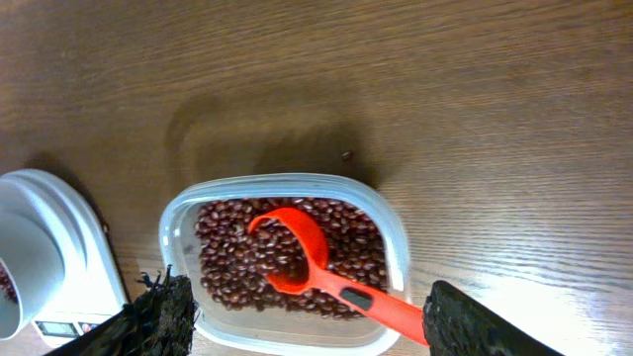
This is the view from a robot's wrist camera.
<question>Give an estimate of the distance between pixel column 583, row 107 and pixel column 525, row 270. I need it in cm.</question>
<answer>About 11 centimeters</answer>
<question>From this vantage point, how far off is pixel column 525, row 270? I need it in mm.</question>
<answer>About 225 millimeters</answer>
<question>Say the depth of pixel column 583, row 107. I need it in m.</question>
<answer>About 0.19 meters</answer>
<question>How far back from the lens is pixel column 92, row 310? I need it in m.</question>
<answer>About 0.35 meters</answer>
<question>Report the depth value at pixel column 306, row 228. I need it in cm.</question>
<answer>About 21 centimeters</answer>
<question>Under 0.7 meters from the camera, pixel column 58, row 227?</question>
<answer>Yep</answer>
